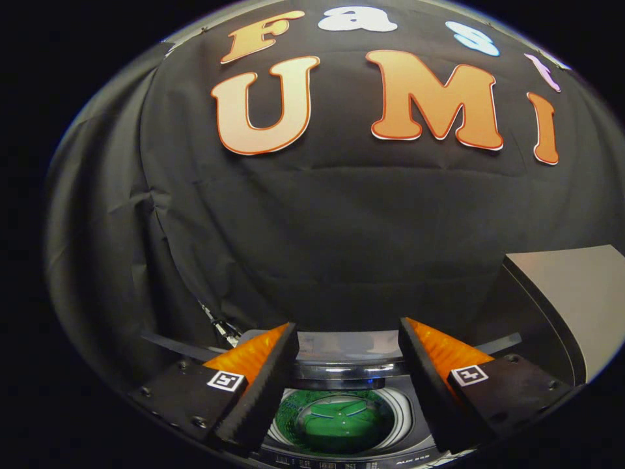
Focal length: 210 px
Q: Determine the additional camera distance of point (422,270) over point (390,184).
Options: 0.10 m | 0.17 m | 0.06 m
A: 0.06 m
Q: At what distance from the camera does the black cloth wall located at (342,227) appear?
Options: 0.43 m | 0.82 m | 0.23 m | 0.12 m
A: 0.43 m
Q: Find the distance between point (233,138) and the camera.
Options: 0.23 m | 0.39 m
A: 0.39 m
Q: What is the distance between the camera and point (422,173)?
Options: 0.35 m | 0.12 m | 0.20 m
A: 0.35 m
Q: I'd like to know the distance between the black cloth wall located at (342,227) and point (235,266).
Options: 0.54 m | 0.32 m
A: 0.32 m
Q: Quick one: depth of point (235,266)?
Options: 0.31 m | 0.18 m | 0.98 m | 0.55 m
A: 0.55 m
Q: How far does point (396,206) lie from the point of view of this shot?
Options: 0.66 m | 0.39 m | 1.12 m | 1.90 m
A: 0.39 m
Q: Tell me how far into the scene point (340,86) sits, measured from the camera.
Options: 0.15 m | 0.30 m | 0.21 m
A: 0.30 m
